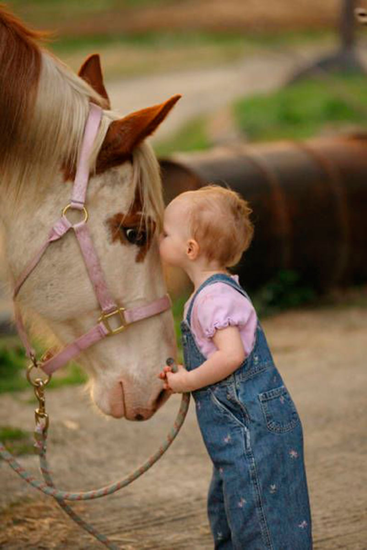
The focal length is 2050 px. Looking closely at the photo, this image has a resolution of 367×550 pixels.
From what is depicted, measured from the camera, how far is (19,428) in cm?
884

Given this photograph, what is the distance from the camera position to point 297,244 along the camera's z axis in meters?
13.6

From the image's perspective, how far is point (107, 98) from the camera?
5965 millimetres

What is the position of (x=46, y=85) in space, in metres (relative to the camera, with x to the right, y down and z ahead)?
(-0.36, -0.49, 5.35)

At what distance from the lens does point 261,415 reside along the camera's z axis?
16.7ft

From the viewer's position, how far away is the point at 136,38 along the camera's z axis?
42750mm

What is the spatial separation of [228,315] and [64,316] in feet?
2.01

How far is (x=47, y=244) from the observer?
211 inches

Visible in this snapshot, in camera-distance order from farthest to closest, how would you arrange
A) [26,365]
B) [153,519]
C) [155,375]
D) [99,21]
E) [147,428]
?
[99,21] → [26,365] → [147,428] → [153,519] → [155,375]

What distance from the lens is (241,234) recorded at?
517cm

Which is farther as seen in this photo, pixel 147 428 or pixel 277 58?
pixel 277 58

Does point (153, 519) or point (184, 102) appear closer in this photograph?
point (153, 519)

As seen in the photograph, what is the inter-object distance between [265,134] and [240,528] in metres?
17.0

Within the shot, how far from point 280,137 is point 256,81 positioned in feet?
29.6

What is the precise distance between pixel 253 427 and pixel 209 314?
0.30m

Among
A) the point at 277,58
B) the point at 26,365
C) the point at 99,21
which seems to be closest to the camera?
the point at 26,365

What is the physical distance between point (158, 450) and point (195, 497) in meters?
1.52

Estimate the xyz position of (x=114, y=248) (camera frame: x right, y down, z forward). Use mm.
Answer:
(-180, -70, 5371)

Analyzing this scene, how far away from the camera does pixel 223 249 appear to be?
5.17 meters

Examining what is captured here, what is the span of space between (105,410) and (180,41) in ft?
120

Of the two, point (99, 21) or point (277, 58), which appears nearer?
point (277, 58)

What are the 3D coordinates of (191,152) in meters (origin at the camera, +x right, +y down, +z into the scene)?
(0.08, -1.25, 20.81)

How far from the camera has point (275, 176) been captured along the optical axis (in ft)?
44.4
